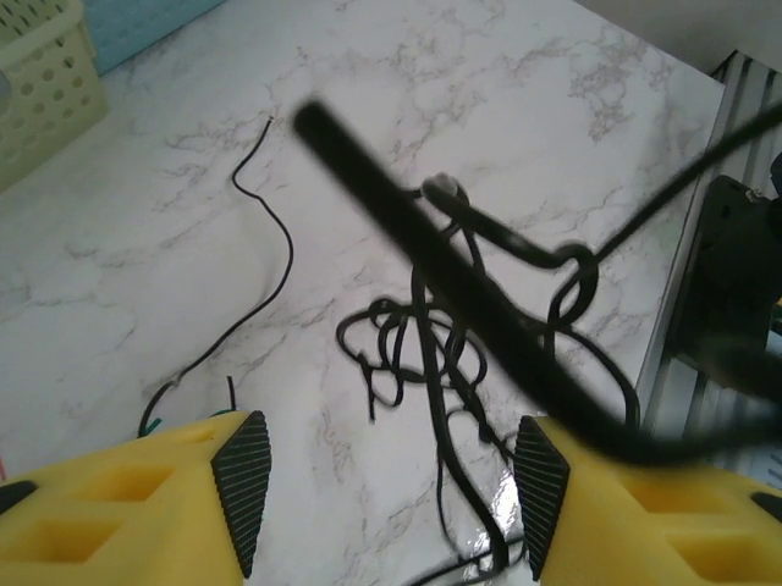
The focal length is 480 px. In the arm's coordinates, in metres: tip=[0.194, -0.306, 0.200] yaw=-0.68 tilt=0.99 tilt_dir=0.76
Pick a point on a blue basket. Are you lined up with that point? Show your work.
Blue basket: pixel (124, 25)
Going straight down, the gripper lands at: (326, 496)
Gap right in the image ≈ -0.167 m
Gap up in the image ≈ 0.296 m
Image right, in the arm's axes = (cos(yaw), sin(yaw)) = (cos(-0.68), sin(-0.68)) = (0.778, -0.629)
Image up, in the arm's axes = (-sin(yaw), cos(yaw)) = (0.629, 0.778)
Move = gap right · image right + gap up · image up = -0.167 · (0.778, -0.629) + 0.296 · (0.629, 0.778) = (0.056, 0.335) m
New position = tip + move = (0.194, -0.306) + (0.056, 0.335) = (0.250, 0.029) m
Distance to move = √(0.056² + 0.335²) = 0.340 m
Lined up (within 0.02 m)? 0.340 ≥ 0.02, so no
